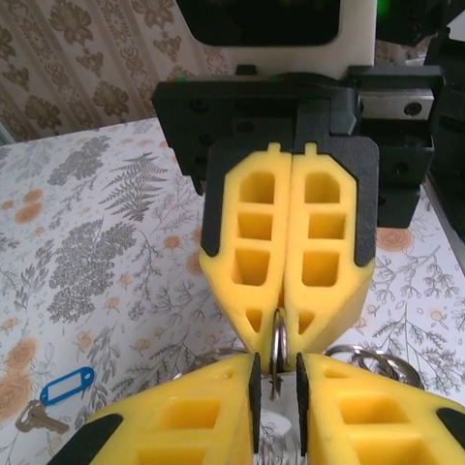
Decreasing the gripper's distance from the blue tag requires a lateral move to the left.
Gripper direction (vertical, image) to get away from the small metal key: up.
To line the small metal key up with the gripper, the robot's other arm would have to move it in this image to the right.
